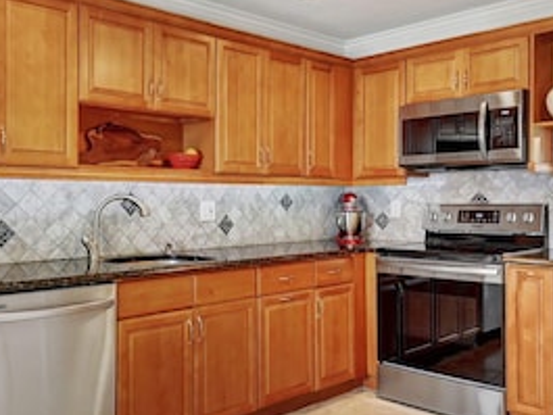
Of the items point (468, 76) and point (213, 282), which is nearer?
point (213, 282)

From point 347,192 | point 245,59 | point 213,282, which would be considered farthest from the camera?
point 347,192

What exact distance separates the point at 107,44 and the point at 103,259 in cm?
114

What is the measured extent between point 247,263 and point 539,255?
1635 millimetres

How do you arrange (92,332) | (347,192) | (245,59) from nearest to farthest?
(92,332) → (245,59) → (347,192)

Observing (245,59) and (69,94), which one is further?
(245,59)

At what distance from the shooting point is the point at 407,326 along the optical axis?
3.98 metres

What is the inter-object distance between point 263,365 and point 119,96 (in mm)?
1660

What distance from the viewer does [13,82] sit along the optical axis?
2857mm

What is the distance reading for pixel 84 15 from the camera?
10.3 feet

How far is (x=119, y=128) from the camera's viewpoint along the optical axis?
140 inches

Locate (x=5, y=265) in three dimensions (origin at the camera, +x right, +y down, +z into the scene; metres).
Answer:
(-1.33, 0.29, 3.03)

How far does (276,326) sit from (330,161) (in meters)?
1.38

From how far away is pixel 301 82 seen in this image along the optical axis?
14.2ft

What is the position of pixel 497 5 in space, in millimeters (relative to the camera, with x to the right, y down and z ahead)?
(1301, -1194, 3944)

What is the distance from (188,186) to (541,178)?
2.17 m

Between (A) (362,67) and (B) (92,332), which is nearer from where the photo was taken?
(B) (92,332)

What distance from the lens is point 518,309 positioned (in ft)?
11.6

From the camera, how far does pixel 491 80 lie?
12.9 ft

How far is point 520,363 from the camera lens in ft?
11.5

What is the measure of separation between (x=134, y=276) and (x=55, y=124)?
0.82 m

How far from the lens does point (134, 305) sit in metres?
2.93

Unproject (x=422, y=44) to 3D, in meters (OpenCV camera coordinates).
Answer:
(0.94, -1.05, 4.30)
